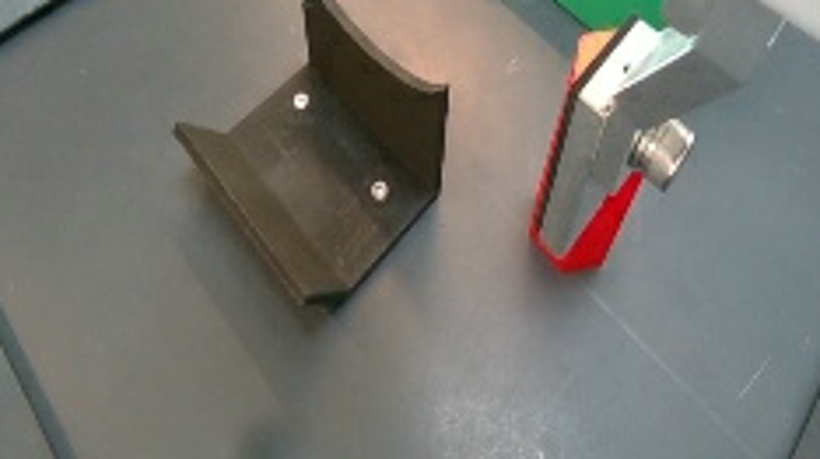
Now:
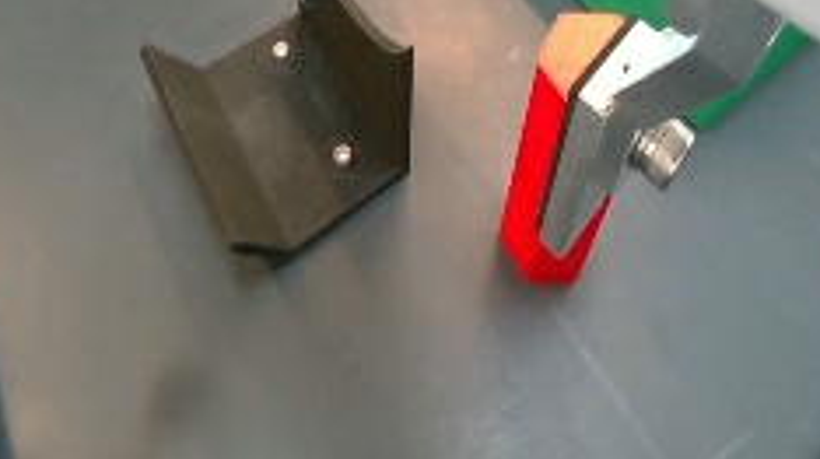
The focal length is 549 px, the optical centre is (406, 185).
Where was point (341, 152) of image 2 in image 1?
[378, 188]
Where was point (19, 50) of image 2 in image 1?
[34, 149]
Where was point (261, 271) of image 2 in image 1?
[322, 316]
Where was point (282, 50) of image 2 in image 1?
[302, 102]
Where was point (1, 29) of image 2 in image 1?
[10, 131]
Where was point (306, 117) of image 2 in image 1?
[336, 161]
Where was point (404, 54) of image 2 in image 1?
[441, 92]
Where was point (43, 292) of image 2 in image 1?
[114, 383]
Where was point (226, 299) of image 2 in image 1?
[294, 349]
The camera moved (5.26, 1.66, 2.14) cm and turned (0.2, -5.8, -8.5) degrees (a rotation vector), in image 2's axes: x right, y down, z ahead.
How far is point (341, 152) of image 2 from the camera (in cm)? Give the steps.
In image 1: (378, 188)
Lens distortion: small
Corrected for the turn = (378, 188) rotated by (-0.2, 5.8, 8.5) degrees = (433, 190)
Parallax in x = 433 - 341 = 92 px
Pixels from centre = 433 - 406 = 27 px
Depth = (focal length * move right - pixels from centre * move ahead) / parallax = (549 * 5.26 - 27 * 2.14) / 92 = (2887.74 - 57.78) / 92 = 2829.96 / 92 = 30.8 cm
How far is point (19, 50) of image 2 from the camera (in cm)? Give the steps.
In image 1: (34, 149)
Lens distortion: small, but non-square pixels can throw off triangulation
Depth by eye ~ 35.4 cm
